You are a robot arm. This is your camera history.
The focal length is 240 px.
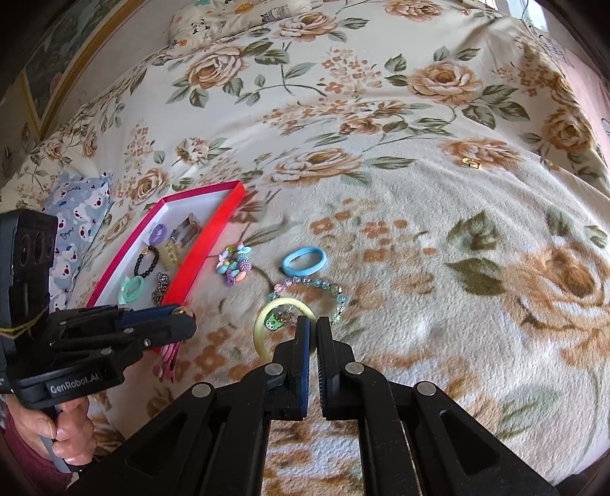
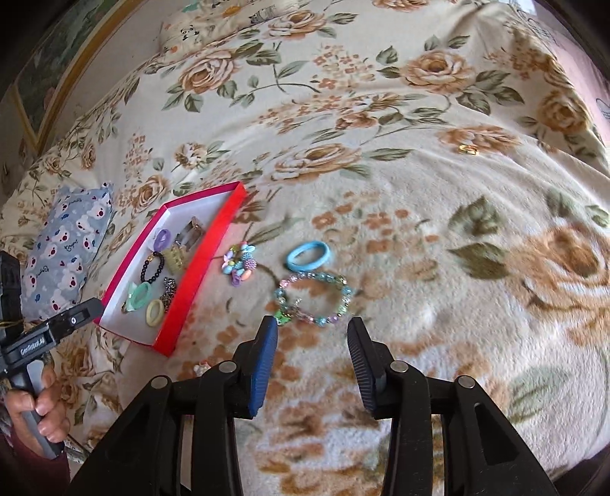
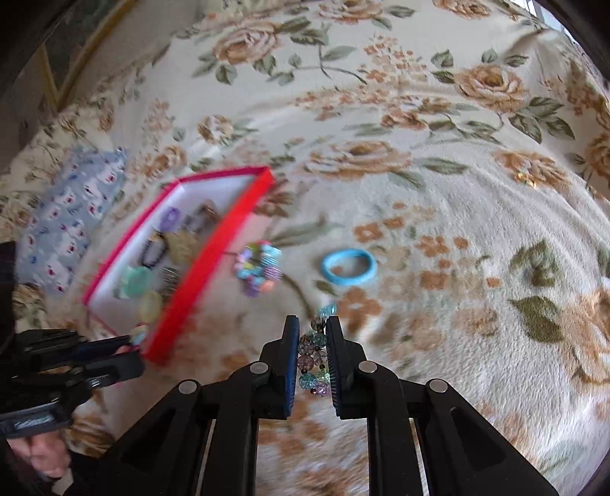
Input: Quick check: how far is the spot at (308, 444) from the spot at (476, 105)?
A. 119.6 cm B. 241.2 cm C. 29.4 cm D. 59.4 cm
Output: D
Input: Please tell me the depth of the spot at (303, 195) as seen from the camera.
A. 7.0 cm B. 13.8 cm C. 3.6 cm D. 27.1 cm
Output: D
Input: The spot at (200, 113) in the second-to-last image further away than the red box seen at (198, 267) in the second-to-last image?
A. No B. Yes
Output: B
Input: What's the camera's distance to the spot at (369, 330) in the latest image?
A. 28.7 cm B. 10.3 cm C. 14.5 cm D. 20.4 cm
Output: C
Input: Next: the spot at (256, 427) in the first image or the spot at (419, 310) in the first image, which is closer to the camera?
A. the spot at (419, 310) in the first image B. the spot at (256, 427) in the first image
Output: B
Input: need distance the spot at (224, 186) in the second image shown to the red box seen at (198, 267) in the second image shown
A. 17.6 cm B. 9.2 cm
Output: A
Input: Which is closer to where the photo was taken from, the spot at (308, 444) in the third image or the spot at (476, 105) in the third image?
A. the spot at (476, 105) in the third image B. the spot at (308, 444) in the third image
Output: B
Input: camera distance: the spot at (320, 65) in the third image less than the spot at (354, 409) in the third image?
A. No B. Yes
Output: A
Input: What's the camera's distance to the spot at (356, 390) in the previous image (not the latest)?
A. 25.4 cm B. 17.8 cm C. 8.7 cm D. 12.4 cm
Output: D
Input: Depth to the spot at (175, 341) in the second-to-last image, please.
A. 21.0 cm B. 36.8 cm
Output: A
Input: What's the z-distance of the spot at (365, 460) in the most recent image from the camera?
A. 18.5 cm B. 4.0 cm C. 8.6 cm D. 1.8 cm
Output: C
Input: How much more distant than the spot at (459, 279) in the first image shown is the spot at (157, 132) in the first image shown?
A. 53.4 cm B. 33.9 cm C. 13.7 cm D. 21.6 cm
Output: B
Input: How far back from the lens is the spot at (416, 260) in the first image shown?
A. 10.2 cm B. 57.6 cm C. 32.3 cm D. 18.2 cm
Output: D
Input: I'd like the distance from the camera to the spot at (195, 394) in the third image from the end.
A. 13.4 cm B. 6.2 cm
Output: B
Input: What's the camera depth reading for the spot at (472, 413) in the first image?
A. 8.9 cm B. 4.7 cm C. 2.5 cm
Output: A
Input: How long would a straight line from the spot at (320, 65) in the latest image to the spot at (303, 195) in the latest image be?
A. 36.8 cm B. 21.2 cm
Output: A
